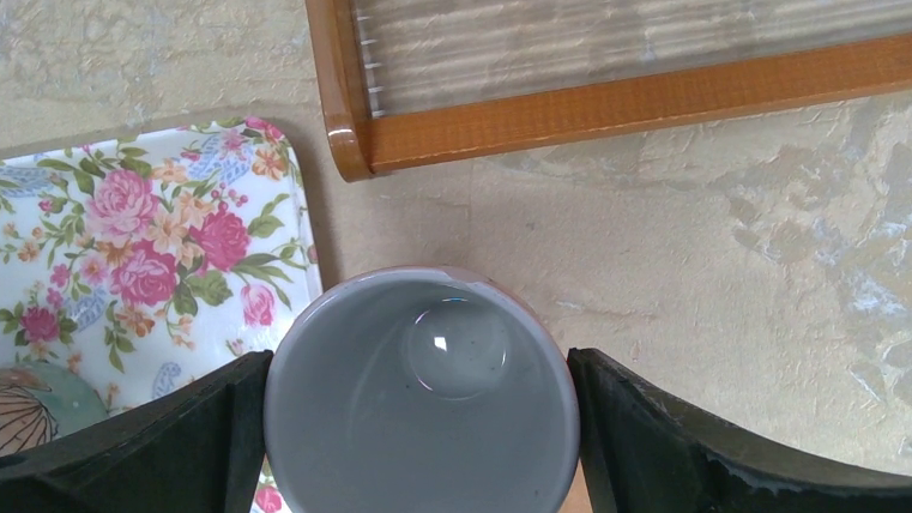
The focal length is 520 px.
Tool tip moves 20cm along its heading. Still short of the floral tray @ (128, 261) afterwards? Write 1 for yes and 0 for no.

0

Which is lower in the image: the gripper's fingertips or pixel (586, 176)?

the gripper's fingertips

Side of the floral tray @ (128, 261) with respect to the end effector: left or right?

left

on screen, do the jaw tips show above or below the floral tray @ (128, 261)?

below

